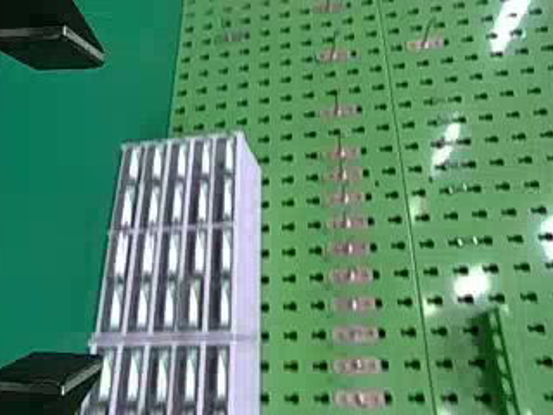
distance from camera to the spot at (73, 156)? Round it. 55 cm.
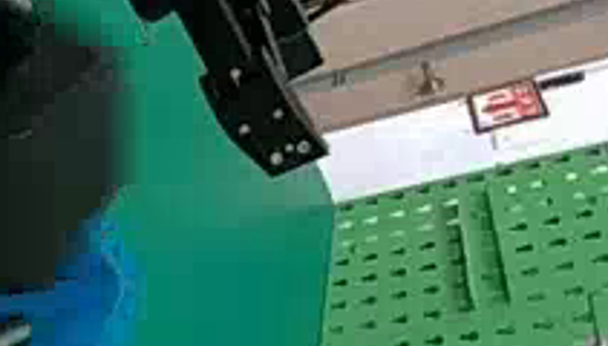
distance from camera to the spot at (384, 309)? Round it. 96 cm.
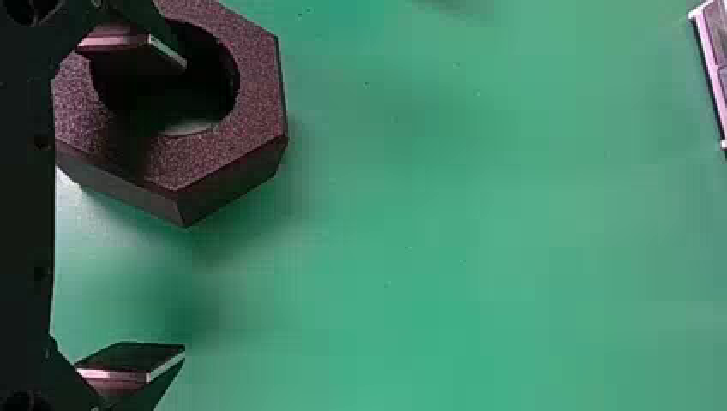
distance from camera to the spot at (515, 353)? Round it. 22 cm.
